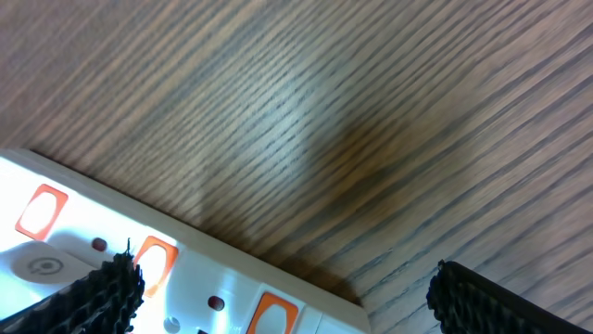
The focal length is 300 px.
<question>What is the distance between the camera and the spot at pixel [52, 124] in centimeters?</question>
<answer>14.8 centimeters</answer>
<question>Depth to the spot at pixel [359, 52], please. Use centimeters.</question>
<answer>12.5 centimeters</answer>
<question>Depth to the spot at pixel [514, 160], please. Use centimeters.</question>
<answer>12.0 centimeters</answer>
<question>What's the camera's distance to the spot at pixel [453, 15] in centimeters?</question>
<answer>11.8 centimeters</answer>
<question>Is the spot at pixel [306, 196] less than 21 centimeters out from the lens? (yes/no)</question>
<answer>Yes</answer>
